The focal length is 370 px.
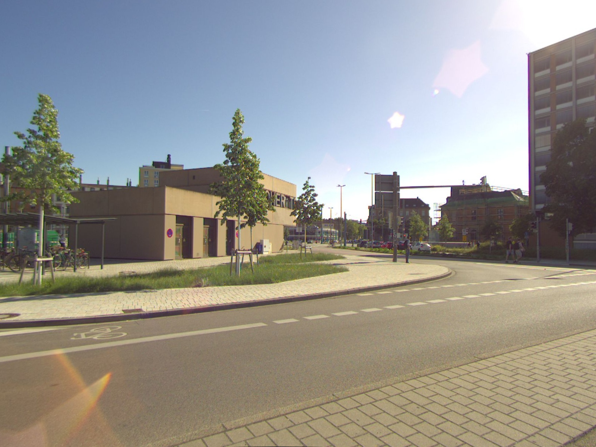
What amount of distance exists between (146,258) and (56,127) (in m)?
11.9

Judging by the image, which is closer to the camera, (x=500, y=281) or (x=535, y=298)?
(x=535, y=298)

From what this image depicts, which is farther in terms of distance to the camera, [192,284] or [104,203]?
[104,203]

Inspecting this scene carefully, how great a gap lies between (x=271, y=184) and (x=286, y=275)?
81.7 ft

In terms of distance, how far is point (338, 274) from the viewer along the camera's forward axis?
14.2 m

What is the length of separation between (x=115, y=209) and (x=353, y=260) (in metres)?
16.2

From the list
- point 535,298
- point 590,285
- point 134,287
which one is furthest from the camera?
point 590,285

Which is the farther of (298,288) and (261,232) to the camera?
(261,232)

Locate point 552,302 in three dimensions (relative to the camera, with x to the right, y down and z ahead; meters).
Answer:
(5.60, 1.67, 8.34)

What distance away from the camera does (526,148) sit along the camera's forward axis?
76.2m

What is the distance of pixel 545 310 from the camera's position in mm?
7391

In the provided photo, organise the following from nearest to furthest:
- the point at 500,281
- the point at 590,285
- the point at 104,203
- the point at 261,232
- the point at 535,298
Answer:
the point at 535,298, the point at 590,285, the point at 500,281, the point at 104,203, the point at 261,232

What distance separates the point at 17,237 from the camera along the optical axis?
73.7 feet

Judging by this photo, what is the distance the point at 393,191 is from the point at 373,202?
1564mm

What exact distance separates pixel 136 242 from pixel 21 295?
14835mm

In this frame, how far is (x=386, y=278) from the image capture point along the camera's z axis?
1232 cm

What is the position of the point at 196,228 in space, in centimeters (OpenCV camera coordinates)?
(-728, 33, 2587)

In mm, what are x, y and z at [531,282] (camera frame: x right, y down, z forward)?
(7424, 1818, 12050)

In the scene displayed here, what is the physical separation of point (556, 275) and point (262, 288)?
11633mm

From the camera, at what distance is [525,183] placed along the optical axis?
250 feet

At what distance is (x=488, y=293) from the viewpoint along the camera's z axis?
9.69 metres

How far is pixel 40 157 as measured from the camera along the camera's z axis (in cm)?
1078

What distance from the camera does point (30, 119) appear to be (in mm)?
10869
